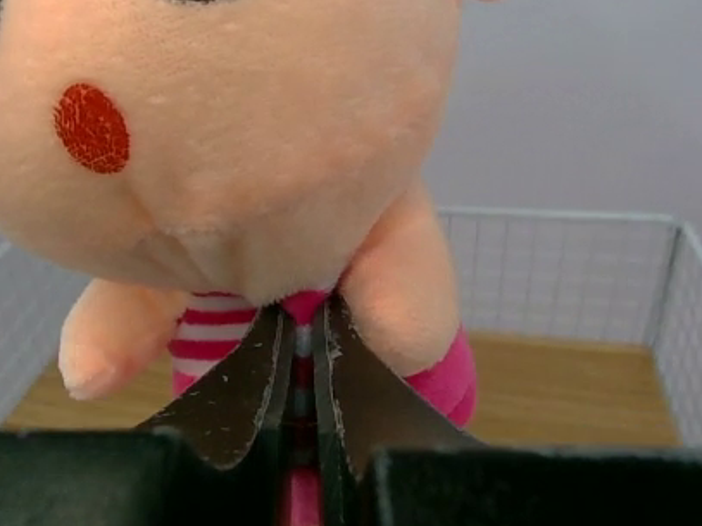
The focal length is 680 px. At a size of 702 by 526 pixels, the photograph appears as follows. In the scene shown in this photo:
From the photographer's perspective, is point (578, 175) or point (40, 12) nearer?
point (40, 12)

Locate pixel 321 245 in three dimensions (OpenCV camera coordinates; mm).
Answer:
(-5, -3, 116)

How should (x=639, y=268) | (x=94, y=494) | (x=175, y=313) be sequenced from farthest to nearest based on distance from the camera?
(x=639, y=268) > (x=175, y=313) > (x=94, y=494)

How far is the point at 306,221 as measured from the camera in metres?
0.108

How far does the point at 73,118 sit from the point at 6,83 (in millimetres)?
11

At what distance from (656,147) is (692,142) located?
0.069ft

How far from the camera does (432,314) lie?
0.420ft

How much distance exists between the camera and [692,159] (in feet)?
1.372

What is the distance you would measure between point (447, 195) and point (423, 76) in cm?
42.9

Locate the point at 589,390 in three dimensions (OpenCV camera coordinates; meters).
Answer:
(0.107, 0.057, 0.314)

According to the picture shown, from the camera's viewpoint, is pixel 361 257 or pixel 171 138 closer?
pixel 171 138

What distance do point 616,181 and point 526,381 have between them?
0.640 feet

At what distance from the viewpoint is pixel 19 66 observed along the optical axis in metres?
0.092

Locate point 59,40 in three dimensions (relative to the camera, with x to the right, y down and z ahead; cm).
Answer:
(-4.1, -3.1, 9.1)

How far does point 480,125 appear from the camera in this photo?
1.600 ft

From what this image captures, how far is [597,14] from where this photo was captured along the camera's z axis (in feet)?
1.361

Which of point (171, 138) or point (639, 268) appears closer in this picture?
point (171, 138)

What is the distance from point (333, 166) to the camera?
0.331 ft

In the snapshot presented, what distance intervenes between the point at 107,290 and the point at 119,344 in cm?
1.2

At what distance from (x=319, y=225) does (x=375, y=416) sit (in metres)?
0.038

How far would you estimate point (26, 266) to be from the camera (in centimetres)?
31.1

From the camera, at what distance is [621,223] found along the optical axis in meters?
0.318

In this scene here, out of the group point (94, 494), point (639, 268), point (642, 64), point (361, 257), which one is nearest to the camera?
point (94, 494)
